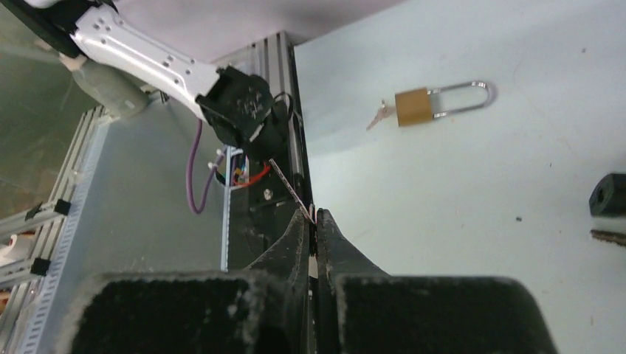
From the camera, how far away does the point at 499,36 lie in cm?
46.5

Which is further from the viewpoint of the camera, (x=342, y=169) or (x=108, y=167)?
(x=108, y=167)

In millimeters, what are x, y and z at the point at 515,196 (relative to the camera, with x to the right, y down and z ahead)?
(222, 20, 350)

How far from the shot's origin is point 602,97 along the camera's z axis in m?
0.37

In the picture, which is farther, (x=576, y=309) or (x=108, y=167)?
(x=108, y=167)

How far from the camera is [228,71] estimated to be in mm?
400

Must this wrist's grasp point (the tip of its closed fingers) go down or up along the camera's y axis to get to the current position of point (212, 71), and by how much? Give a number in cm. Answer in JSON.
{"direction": "up", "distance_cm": 15.1}

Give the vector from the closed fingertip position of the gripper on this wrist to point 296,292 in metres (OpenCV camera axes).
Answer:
(-0.002, -0.002, -0.107)

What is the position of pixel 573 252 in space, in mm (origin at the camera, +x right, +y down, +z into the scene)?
(251, 72, 306)

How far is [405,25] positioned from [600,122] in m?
0.33

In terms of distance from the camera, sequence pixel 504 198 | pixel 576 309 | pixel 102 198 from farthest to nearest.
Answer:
pixel 102 198 > pixel 504 198 > pixel 576 309

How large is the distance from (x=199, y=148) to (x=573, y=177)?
553 millimetres

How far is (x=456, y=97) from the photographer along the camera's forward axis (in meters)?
0.44

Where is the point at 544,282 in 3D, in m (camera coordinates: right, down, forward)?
(0.221, 0.100, 0.303)

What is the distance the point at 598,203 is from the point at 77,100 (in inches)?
112.52

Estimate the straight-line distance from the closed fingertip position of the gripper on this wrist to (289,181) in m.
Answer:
0.32

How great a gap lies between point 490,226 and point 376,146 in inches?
7.02

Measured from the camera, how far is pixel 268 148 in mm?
461

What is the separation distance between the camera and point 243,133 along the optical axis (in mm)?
397

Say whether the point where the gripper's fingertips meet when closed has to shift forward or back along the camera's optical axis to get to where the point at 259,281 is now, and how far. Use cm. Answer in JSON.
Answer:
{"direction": "back", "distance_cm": 11.5}

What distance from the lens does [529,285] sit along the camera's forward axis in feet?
1.00

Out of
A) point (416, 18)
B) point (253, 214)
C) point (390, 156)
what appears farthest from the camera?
point (416, 18)

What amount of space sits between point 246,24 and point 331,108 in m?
0.30

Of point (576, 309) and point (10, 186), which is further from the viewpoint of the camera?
point (10, 186)

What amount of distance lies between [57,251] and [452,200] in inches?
27.26

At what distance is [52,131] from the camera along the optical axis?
2.05m

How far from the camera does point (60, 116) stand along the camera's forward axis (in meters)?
2.14
